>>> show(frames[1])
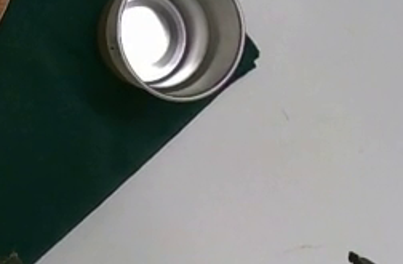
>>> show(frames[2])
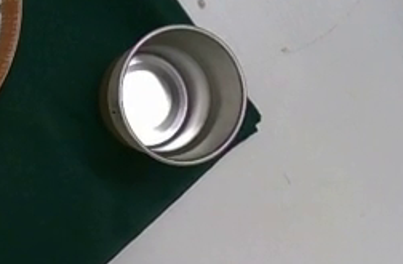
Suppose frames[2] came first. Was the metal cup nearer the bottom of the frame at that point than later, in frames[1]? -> yes
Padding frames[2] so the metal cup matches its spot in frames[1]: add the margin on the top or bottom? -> bottom
